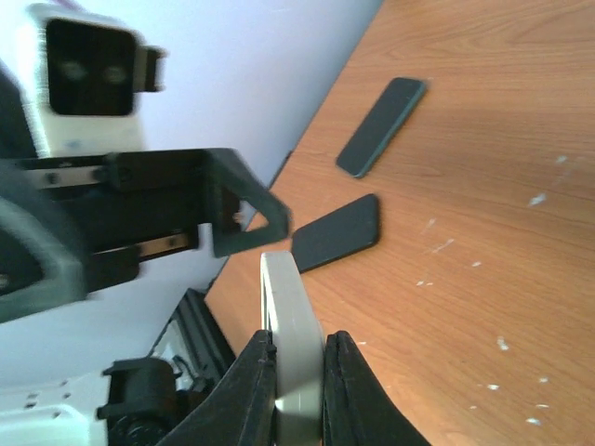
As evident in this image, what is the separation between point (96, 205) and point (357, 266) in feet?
0.954

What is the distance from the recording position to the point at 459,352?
288 mm

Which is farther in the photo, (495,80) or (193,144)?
(193,144)

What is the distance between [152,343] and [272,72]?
57.7 centimetres

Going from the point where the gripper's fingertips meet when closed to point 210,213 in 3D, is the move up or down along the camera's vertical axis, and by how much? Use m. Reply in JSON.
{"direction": "up", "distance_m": 0.037}

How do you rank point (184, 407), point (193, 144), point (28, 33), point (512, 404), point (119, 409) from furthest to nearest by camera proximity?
point (193, 144) → point (184, 407) → point (119, 409) → point (512, 404) → point (28, 33)

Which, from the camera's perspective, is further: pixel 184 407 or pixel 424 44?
pixel 424 44

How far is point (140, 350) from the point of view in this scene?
2.342ft

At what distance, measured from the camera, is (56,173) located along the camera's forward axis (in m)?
0.172

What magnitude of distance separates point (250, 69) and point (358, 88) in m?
0.205

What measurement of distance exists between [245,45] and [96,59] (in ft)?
1.732

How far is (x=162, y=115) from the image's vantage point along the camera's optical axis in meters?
0.608

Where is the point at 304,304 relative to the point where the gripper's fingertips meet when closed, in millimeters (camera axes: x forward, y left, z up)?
(1, 0, 11)

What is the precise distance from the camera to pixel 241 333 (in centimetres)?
52.4

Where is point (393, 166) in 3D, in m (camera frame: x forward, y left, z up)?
(0.441, -0.117, 0.066)

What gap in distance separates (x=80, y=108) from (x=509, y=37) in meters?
0.429

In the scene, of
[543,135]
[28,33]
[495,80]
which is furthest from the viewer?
[495,80]

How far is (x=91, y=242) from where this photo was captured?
0.184 meters

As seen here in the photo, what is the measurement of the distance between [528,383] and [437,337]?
0.074 meters

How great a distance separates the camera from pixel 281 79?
0.683 m

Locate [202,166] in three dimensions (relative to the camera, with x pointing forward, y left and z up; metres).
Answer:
(0.214, 0.056, 0.032)

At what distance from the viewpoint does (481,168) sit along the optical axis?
0.348 m

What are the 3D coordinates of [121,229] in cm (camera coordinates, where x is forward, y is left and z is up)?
(19.5, 9.5, -0.5)

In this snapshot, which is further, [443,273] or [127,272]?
[443,273]

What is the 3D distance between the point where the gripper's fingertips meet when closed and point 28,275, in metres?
0.122

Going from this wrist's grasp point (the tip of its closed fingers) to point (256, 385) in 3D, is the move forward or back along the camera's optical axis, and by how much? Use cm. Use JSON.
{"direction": "back", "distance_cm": 3.2}

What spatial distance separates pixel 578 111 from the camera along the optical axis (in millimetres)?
302
